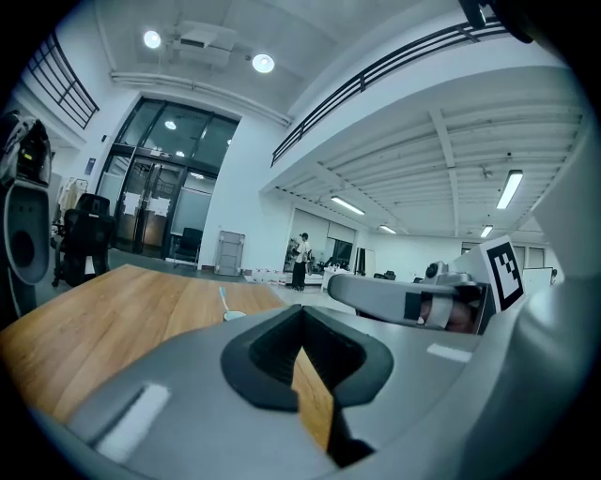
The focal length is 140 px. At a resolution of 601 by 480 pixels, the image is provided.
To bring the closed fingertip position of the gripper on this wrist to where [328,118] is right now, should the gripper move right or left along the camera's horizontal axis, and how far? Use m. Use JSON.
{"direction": "right", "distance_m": 0.361}

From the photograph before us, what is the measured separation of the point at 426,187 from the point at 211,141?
17.807 feet

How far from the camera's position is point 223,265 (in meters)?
3.299

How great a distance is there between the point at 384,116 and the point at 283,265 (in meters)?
4.092

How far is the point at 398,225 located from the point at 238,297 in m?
5.344

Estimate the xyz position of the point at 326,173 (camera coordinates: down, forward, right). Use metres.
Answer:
(-1.194, 2.464, 0.490)

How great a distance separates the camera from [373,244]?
235.83 inches

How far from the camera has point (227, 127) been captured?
3.434m

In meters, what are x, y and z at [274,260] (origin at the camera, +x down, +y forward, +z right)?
(0.660, 4.142, -0.749)

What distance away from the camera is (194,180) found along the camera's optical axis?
126.36 inches

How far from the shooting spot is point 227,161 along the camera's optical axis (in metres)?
3.316

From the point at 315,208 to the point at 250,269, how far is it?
294.1cm

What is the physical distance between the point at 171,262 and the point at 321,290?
14.890ft

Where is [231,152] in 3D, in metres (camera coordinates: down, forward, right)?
(-2.383, 3.343, -1.890)

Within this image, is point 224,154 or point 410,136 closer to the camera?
point 410,136

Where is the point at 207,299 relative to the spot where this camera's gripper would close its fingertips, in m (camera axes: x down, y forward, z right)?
(0.248, 0.477, -0.460)

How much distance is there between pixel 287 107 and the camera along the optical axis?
3487 millimetres

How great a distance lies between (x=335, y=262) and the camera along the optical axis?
18.597ft

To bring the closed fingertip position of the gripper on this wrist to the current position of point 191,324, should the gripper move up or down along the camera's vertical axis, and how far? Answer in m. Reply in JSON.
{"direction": "down", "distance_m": 0.251}

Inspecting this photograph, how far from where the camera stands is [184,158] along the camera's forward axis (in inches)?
113.73

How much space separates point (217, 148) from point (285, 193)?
8.132 feet

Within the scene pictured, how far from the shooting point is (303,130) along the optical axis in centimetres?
253.3

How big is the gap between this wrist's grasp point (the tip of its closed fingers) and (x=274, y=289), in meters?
3.946

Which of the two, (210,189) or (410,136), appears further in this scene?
(210,189)

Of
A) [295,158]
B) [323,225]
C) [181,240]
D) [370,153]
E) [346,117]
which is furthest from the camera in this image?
[323,225]

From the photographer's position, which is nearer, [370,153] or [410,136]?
[410,136]

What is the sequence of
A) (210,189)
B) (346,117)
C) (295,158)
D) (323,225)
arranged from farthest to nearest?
(323,225)
(210,189)
(295,158)
(346,117)
